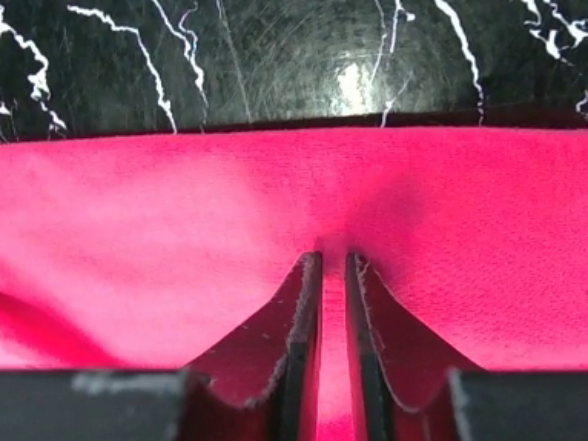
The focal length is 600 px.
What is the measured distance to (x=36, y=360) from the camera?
199mm

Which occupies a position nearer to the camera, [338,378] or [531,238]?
[531,238]

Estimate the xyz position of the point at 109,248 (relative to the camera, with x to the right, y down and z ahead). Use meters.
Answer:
(-0.052, 0.008, 0.174)

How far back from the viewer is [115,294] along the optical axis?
7.14 inches

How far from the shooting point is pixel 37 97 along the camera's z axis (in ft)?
0.563

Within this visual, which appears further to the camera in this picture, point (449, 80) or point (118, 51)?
point (118, 51)

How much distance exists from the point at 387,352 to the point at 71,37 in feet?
0.398

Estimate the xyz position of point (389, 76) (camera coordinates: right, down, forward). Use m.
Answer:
(0.021, -0.032, 0.129)

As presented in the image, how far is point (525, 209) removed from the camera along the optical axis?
12.4 centimetres

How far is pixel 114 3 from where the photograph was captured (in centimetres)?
14.9

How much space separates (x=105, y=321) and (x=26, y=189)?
0.149 ft

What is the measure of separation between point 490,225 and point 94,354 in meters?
0.131

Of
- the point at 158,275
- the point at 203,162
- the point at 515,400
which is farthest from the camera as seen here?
the point at 158,275

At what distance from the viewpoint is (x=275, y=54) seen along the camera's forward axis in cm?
13.8

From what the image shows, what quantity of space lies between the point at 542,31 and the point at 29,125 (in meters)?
0.140

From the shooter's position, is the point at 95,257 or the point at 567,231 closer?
the point at 567,231

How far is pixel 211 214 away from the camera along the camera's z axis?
157mm

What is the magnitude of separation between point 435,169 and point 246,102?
49mm

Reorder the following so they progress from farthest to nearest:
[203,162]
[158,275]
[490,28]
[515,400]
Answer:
[158,275]
[203,162]
[490,28]
[515,400]

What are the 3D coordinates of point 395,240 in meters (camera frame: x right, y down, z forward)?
(0.024, 0.005, 0.139)

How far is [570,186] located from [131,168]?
4.26 inches

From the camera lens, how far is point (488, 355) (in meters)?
0.140

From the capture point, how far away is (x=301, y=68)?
0.136 meters
